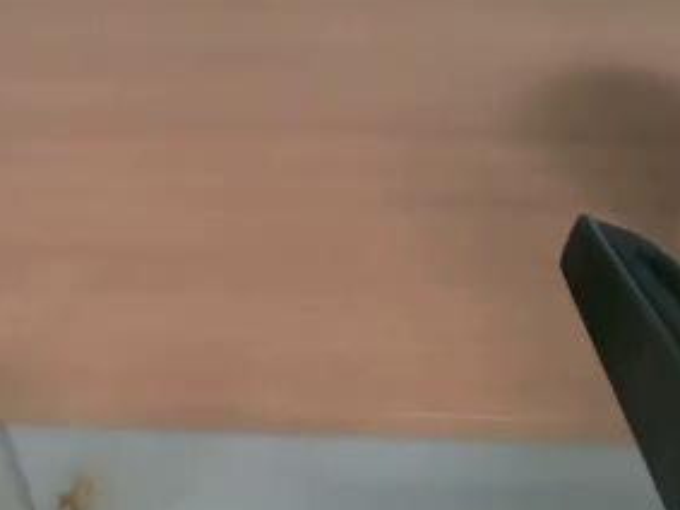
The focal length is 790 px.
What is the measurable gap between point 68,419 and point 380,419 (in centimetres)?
14.9

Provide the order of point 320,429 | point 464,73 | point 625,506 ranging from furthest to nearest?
1. point 464,73
2. point 625,506
3. point 320,429

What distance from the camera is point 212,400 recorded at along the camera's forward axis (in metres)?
0.372

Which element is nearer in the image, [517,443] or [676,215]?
[517,443]

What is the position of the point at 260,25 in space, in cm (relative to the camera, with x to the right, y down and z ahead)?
(-7.1, -20.2, 68.8)

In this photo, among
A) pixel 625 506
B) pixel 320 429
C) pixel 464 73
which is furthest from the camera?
pixel 464 73

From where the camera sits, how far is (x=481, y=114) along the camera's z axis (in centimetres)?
59.2

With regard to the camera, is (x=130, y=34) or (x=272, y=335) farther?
(x=130, y=34)

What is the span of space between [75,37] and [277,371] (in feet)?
1.360

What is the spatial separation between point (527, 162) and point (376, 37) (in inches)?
8.15

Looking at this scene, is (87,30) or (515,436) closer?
(515,436)

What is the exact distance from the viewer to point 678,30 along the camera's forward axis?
0.721 m

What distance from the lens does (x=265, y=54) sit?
25.52 inches

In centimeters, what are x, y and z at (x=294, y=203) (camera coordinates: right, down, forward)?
(-3.0, -3.3, 49.4)

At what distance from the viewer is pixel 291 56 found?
2.123 ft

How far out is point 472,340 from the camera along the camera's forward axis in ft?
1.368

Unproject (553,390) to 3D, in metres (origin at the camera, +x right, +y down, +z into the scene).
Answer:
(0.103, 0.066, 0.395)

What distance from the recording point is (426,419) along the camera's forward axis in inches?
14.89

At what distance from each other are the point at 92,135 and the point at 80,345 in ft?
0.668

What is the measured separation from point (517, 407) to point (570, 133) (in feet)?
0.855

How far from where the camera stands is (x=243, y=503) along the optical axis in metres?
0.441

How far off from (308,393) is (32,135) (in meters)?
0.298

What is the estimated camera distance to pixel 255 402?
0.372m
